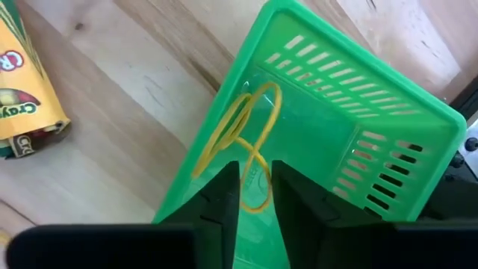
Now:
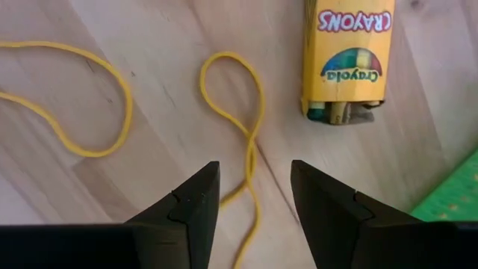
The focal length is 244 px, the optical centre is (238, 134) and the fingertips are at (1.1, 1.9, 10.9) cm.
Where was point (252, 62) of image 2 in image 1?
out of view
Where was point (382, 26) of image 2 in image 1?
[12, 64]
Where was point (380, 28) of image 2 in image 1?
[11, 66]
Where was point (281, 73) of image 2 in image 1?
out of view
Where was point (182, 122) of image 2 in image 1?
out of view
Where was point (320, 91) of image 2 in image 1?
out of view
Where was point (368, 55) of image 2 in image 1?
[11, 92]
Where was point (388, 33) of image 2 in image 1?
[25, 68]
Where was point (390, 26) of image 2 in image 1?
[23, 61]
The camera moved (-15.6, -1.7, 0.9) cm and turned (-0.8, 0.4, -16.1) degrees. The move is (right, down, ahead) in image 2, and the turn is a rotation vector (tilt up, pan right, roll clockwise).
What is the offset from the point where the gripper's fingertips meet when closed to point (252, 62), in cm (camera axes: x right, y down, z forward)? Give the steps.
Same point in image 1: out of view, so can't triangulate
Estimated depth: about 11.5 cm
Right of the camera = (x - centre x) * depth / focal length = (252 - 238) * 11.5 / 244 = 0.7 cm
Down from the camera = (y - centre y) * depth / focal length = (62 - 134) * 11.5 / 244 = -3.4 cm
Offset = (right, down, depth) - fingertips = (0.7, -3.4, 11.5) - (1.1, 1.9, 10.9) = (-0.4, -5.3, 0.6) cm
Is that point where the fingertips would close? no
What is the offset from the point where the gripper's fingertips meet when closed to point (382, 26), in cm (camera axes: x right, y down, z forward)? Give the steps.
Same point in image 1: (12, 64)
Lens distortion: small
With the camera's turn undone = (12, 64) rotated by (0.8, -0.4, 16.1) degrees = (37, -1)
Shift in x = 37 - 382 = -345 px
Pixels from centre = 37 - 238 = -201 px
Depth = (focal length * move right - pixels from centre * move ahead) / shift = (244 * (-15.6) - (-201) * 0.9) / (-345) = (-3806.4 - (-180.9)) / (-345) = -3625.5 / (-345) = 10.5 cm
Right of the camera = (x - centre x) * depth / focal length = (382 - 238) * 10.5 / 244 = 6.2 cm
Down from the camera = (y - centre y) * depth / focal length = (26 - 134) * 10.5 / 244 = -4.6 cm
Offset = (right, down, depth) - fingertips = (6.2, -4.6, 10.5) - (1.1, 1.9, 10.9) = (5.1, -6.5, -0.4) cm
Is that point where the fingertips would close? no
